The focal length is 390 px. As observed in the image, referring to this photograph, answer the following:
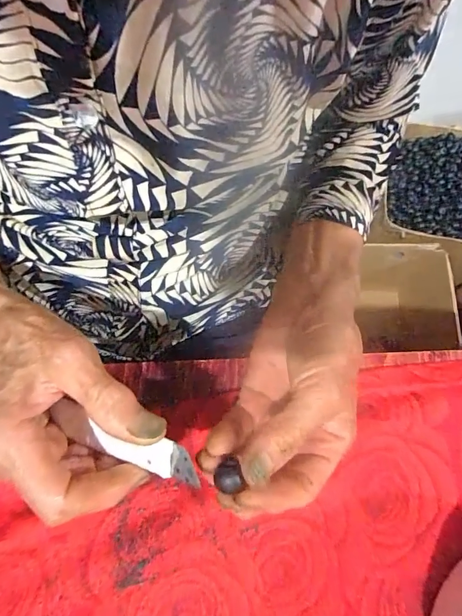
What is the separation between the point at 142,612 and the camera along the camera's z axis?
9.13 inches

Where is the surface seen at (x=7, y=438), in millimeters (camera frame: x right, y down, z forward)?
(-96, 56, 169)

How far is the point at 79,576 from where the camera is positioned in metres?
0.229

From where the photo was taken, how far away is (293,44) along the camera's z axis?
7.70 inches

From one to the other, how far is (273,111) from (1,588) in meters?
0.318

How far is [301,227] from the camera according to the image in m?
0.283

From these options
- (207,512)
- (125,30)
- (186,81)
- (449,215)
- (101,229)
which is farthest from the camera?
(449,215)

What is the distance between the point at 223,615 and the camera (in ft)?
0.766

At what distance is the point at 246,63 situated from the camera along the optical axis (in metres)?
0.193

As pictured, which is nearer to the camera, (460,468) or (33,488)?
(33,488)

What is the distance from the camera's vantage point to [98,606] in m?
0.227

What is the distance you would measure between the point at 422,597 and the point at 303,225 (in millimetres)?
246

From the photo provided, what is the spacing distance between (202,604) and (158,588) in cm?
2.8

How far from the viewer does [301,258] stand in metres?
0.262

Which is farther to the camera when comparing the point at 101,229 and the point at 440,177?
the point at 440,177

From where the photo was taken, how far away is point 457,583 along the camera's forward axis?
0.717 feet

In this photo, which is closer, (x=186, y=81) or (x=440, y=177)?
(x=186, y=81)

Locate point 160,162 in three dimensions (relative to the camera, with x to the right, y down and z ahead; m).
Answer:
(-0.040, -0.083, 0.223)

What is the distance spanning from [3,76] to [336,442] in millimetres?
244

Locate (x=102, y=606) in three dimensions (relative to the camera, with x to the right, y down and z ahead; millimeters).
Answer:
(-75, 173, 228)

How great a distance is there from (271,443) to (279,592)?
0.113 meters

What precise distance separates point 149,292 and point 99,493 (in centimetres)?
15.1

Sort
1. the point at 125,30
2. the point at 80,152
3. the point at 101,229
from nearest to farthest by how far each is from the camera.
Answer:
the point at 125,30 < the point at 80,152 < the point at 101,229
